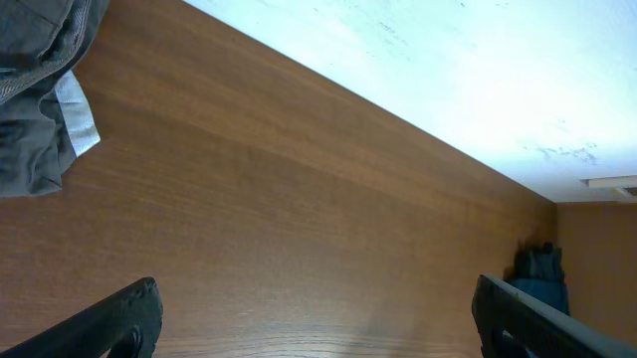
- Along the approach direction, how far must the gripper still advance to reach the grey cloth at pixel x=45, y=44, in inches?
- Still 8.5 in.
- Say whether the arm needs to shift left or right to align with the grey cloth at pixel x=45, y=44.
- For the grey cloth at pixel x=45, y=44, it's left.
